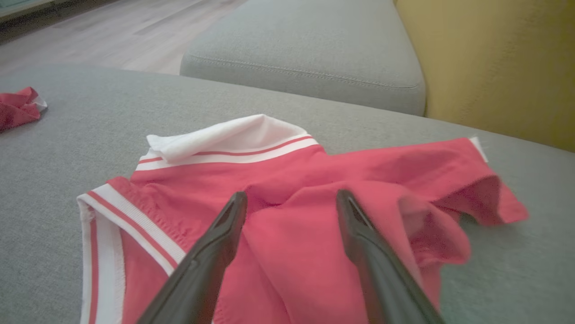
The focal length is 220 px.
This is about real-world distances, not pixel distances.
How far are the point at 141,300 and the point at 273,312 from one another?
0.08 m

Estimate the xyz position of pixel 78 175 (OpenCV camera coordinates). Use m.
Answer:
(-0.185, -0.004, 0.190)

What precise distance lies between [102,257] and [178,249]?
2.25 inches

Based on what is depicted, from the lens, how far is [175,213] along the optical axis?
156mm

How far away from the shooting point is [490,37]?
1.058ft

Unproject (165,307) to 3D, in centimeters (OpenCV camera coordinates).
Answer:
(-3.3, 3.4, 5.8)

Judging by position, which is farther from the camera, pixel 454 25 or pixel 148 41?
pixel 148 41

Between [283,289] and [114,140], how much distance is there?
228mm

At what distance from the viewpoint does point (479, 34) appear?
0.34m

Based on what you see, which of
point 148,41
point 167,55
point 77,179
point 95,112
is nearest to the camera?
point 77,179

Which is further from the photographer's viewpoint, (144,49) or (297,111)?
(144,49)

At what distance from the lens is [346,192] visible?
0.335ft

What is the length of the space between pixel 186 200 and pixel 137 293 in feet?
0.21

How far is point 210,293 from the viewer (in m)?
0.07

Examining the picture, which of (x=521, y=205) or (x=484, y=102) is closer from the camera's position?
(x=521, y=205)

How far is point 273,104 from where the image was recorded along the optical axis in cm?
28.3

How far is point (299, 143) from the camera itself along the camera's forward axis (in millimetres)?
198

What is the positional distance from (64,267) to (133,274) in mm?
52

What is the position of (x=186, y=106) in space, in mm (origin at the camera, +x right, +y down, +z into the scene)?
(-124, -89, 267)

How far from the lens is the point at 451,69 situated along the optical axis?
415 millimetres

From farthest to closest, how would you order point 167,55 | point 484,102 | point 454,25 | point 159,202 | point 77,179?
point 167,55 → point 454,25 → point 484,102 → point 77,179 → point 159,202

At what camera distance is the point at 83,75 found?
1.071 ft

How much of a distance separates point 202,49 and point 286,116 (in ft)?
1.15
